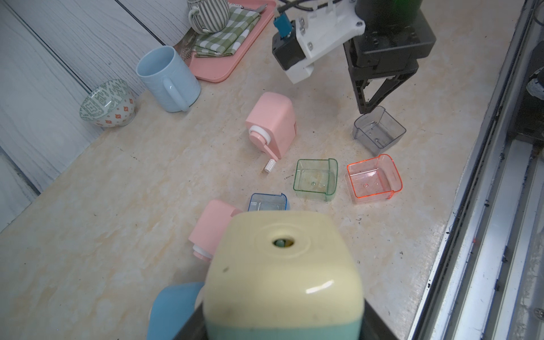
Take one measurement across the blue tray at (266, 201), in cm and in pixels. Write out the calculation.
Actual size: about 5.9 cm
Edge pixels: (249, 202), (287, 201)
Apparent size = sqrt((287 - 249)^2 + (202 - 201)^2) = 38 px
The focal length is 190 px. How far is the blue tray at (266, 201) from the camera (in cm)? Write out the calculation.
Distance from the camera = focal length * actual size / apparent size = 190 * 5.9 / 38 = 29.5 cm
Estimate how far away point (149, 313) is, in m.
0.261
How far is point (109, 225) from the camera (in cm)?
33.4
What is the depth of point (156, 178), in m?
0.359
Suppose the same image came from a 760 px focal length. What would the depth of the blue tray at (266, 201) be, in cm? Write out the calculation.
Distance from the camera = focal length * actual size / apparent size = 760 * 5.9 / 38 = 118.0 cm
